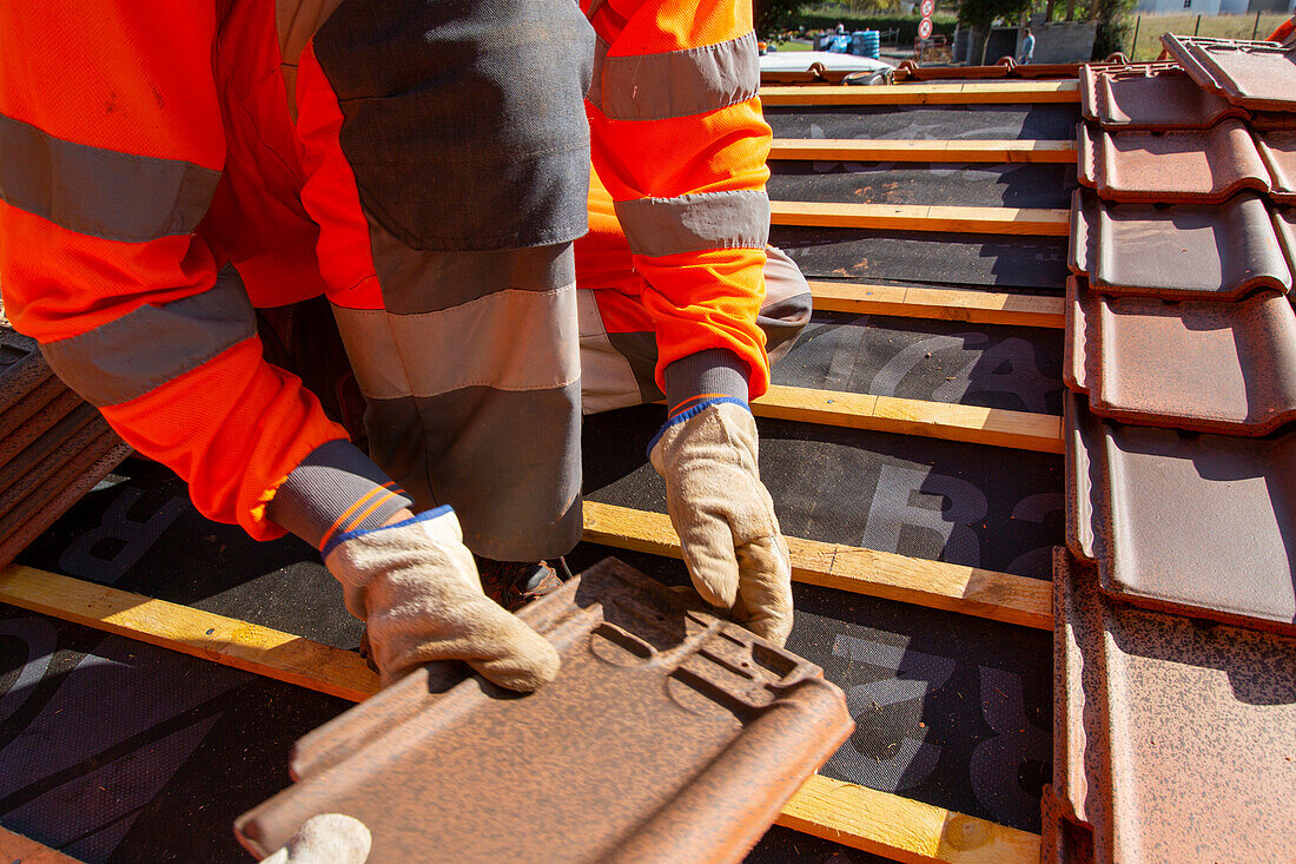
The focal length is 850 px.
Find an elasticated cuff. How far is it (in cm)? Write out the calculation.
Location: (335, 494)
Endpoints: (269, 506), (403, 489)
Size in pixels = √((403 − 269)² + (506 − 489)²) = 135 px
Physical size ≈ 10.2 cm
Depth = focal length × physical size ÷ size in pixels = 850 × 10.2 ÷ 135 = 64.2 cm
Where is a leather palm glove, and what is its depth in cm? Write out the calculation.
Location: (726, 513)
Endpoints: (689, 403), (769, 640)
Size in pixels = √((769 − 689)² + (640 − 403)²) = 250 px
Physical size ≈ 20.7 cm
Depth = focal length × physical size ÷ size in pixels = 850 × 20.7 ÷ 250 = 70.4 cm
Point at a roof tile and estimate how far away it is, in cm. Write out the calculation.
Location: (600, 783)
Endpoints: (237, 824), (844, 699)
Size in pixels = √((844 − 237)² + (824 − 699)²) = 620 px
Physical size ≈ 39.7 cm
Depth = focal length × physical size ÷ size in pixels = 850 × 39.7 ÷ 620 = 54.4 cm
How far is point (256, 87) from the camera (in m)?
0.677
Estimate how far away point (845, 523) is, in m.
0.856
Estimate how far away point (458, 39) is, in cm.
61.4
